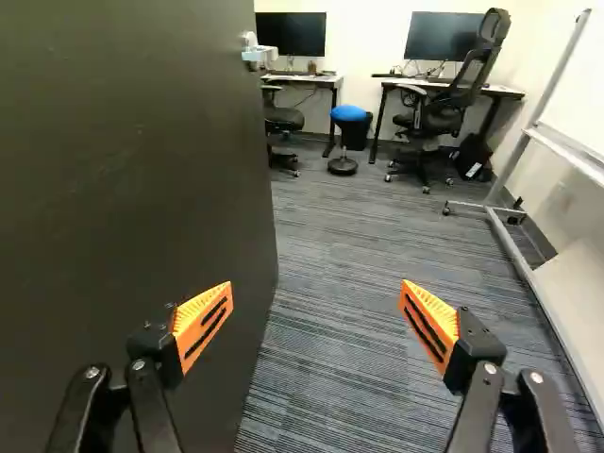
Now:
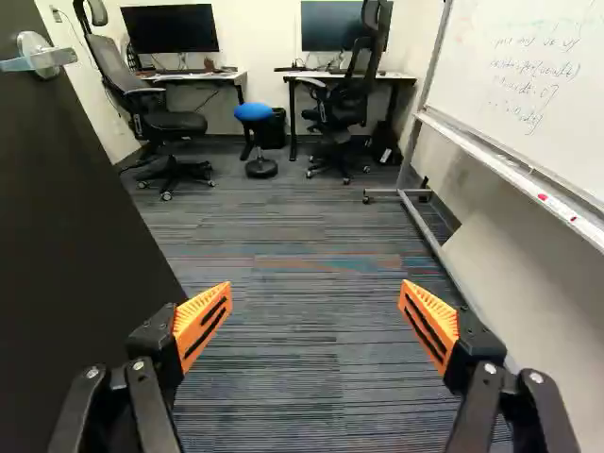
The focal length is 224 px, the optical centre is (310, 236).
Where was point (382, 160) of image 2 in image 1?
[469, 175]
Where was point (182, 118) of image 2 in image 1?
[286, 114]
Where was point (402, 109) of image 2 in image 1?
[501, 123]
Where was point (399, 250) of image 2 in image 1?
[480, 267]
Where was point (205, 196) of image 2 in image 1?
[289, 184]
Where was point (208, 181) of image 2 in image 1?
[294, 172]
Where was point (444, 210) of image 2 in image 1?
[538, 236]
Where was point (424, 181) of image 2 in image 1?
[517, 202]
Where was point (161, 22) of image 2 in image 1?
[281, 28]
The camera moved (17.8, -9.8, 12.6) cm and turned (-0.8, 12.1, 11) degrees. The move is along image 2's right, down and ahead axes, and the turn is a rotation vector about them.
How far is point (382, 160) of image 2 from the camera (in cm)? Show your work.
Match in image 1: (469, 175)
Lens distortion: small
With the camera's turn undone = (469, 175) rotated by (0.8, -12.1, -11) degrees = (394, 156)
Parallax in x = 394 - 382 = 12 px
Pixels from centre = 394 - 310 = 84 px
Depth = (focal length * move right - pixels from centre * move ahead) / parallax = (224 * 17.8 - 84 * 12.6) / 12 = (3987.2 - 1058.4) / 12 = 2928.8 / 12 = 244.1 cm
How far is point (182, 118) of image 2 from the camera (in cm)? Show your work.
Match in image 1: (286, 114)
Lens distortion: small
With the camera's turn undone = (286, 114) rotated by (0.8, -12.1, -11) degrees = (211, 115)
Parallax in x = 211 - 182 = 29 px
Pixels from centre = 211 - 310 = -99 px
Depth = (focal length * move right - pixels from centre * move ahead) / parallax = (224 * 17.8 - (-99) * 12.6) / 29 = (3987.2 - (-1247.4)) / 29 = 5234.6 / 29 = 180.5 cm
